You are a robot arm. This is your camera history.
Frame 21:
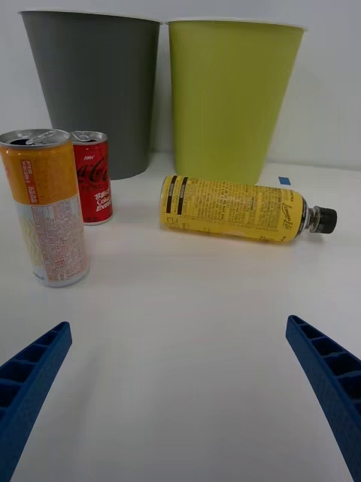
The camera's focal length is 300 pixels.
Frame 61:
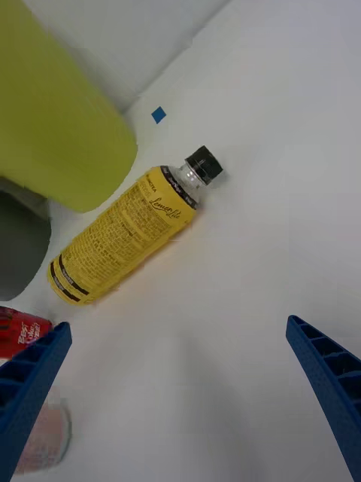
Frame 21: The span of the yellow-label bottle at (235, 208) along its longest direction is 205 mm.
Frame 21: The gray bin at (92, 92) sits 404 mm from the camera.
